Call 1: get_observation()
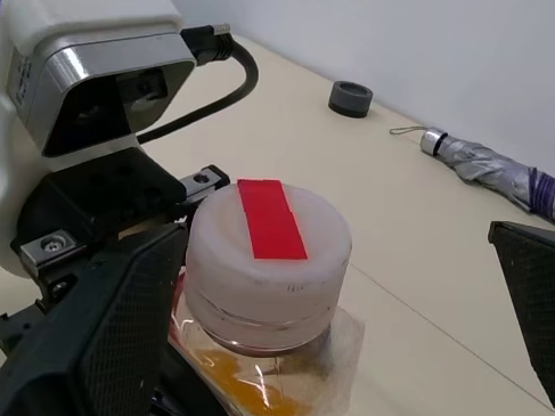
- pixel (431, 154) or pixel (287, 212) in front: pixel (287, 212)
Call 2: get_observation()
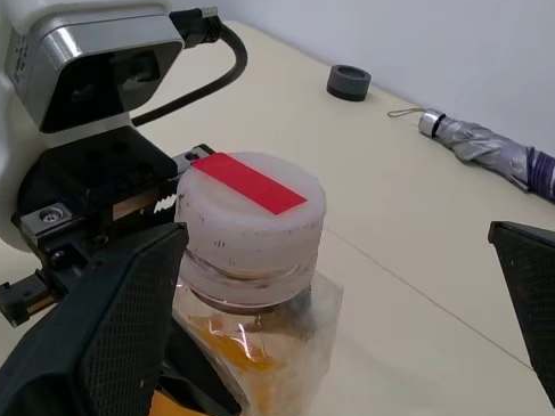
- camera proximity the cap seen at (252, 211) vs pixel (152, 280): pixel (152, 280)
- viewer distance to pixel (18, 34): 120 millimeters
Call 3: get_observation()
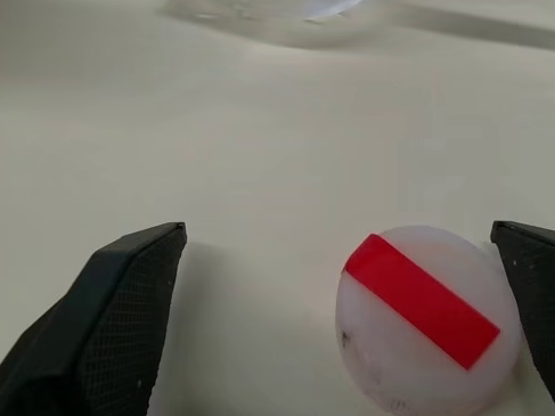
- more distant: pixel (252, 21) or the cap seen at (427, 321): pixel (252, 21)
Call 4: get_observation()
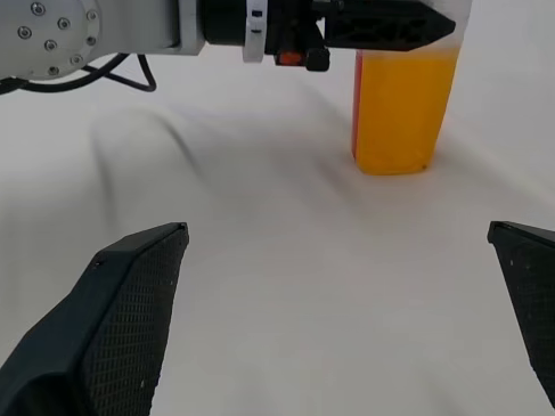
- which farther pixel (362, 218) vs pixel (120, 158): pixel (120, 158)
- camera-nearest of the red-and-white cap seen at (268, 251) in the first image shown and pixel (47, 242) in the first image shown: the red-and-white cap seen at (268, 251) in the first image shown
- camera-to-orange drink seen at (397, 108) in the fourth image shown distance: 279 millimeters
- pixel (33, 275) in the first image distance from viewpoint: 138 millimeters
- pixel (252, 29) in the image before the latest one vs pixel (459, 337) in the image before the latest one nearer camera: pixel (459, 337) in the image before the latest one
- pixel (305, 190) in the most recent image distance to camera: 307 millimeters
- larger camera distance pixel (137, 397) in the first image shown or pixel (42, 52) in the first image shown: pixel (42, 52) in the first image shown
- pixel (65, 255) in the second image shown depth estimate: 147 millimeters
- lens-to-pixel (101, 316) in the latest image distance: 65 millimeters
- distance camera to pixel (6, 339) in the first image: 143 millimeters
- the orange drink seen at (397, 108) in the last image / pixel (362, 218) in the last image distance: 73 millimeters
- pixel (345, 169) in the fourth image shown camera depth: 323 millimeters
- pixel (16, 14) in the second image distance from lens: 116 millimeters
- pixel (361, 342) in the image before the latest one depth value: 84 millimeters
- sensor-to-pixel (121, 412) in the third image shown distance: 68 millimeters
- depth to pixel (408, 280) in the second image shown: 370 millimeters
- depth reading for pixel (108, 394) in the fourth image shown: 65 millimeters
